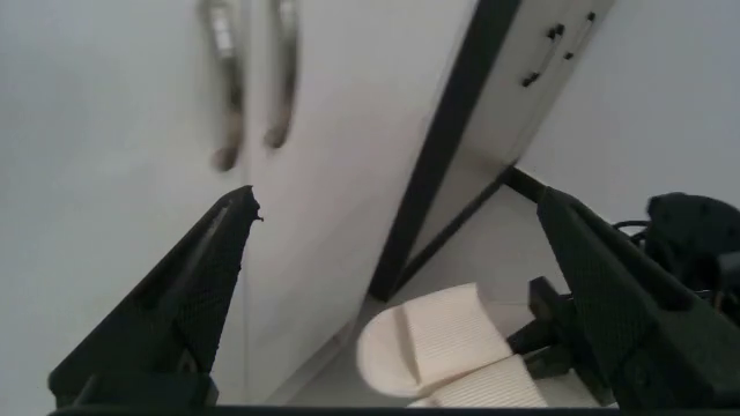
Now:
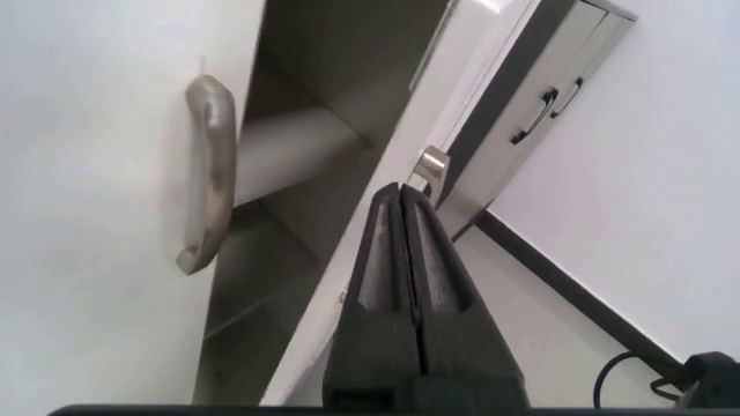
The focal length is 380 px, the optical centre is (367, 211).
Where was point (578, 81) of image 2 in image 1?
[590, 16]
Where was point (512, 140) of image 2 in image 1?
[523, 83]
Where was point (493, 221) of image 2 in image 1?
[521, 177]
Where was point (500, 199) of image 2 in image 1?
[529, 154]
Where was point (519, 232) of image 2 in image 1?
[552, 184]
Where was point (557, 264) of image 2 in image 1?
[595, 211]
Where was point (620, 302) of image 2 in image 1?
hidden
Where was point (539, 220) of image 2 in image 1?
[571, 169]
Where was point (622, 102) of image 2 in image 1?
[643, 32]
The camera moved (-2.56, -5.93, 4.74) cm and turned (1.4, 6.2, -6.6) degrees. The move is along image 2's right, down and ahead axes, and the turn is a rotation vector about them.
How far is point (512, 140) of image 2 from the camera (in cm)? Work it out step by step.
Same point in image 1: (523, 83)
Lens distortion: small
With the camera's turn undone = (523, 83) rotated by (-1.4, -6.2, 6.6) degrees = (488, 114)
Shift in y = 114 - 140 = -26 px
Pixels from centre = 114 - 211 = -97 px
Depth = (focal length * move down - pixels from centre * move ahead) / shift = (380 * (-5.93) - (-97) * 4.74) / (-26) = (-2253.4 - (-459.78)) / (-26) = -1793.62 / (-26) = 69.0 cm
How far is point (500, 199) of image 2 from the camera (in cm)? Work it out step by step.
Same point in image 1: (529, 154)
Lens distortion: small
With the camera's turn undone = (529, 154) rotated by (-1.4, -6.2, 6.6) degrees = (487, 181)
Shift in y = 181 - 199 = -18 px
Pixels from centre = 181 - 211 = -30 px
Depth = (focal length * move down - pixels from centre * move ahead) / shift = (380 * (-5.93) - (-30) * 4.74) / (-18) = (-2253.4 - (-142.2)) / (-18) = -2111.2 / (-18) = 117.3 cm
